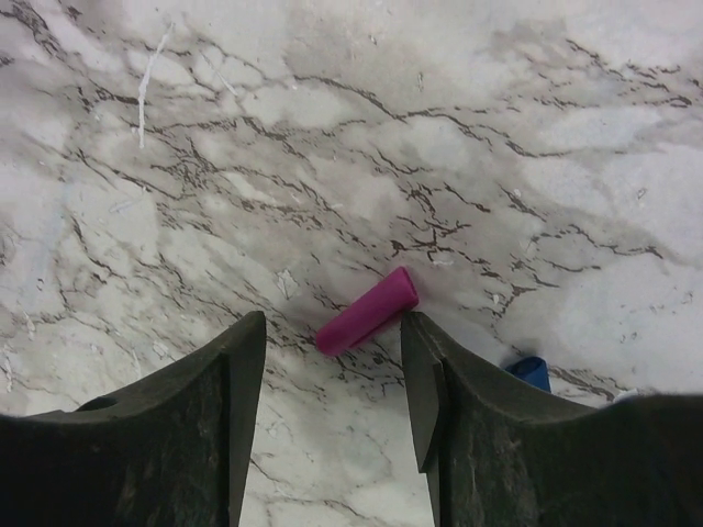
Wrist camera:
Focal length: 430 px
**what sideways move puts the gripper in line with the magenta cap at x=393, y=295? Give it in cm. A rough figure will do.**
That's 2 centimetres right.

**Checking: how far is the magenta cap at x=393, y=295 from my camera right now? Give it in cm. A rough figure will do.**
That's 14 centimetres.

